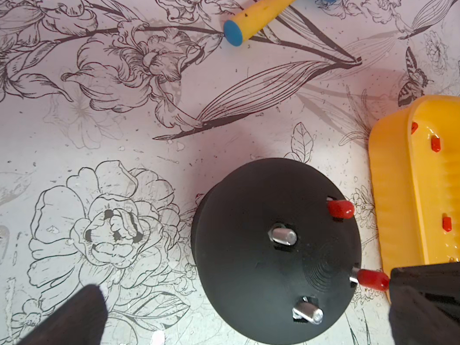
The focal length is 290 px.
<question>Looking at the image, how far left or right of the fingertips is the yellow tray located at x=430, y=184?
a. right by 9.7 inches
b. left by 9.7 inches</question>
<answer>a. right by 9.7 inches</answer>
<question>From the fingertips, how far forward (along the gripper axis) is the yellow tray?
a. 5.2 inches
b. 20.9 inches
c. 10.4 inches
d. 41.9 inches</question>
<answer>c. 10.4 inches</answer>
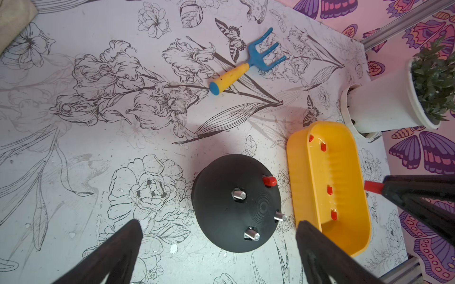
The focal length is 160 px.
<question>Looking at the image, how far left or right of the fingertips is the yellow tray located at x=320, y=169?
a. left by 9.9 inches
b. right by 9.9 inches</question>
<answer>b. right by 9.9 inches</answer>
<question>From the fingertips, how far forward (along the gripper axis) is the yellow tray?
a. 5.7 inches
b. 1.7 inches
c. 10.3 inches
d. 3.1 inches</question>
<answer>c. 10.3 inches</answer>
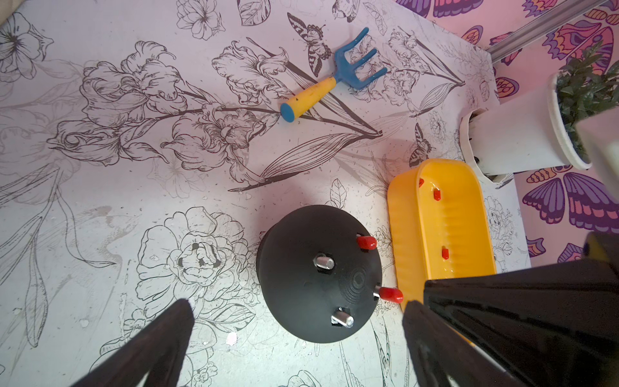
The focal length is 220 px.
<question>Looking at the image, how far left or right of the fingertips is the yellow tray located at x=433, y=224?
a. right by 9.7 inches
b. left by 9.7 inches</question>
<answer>a. right by 9.7 inches</answer>
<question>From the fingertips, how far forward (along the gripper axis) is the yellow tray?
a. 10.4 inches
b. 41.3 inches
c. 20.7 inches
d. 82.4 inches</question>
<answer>a. 10.4 inches</answer>
